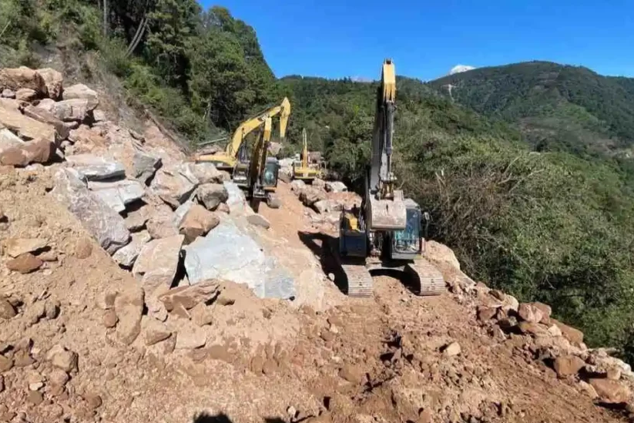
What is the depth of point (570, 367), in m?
4.969
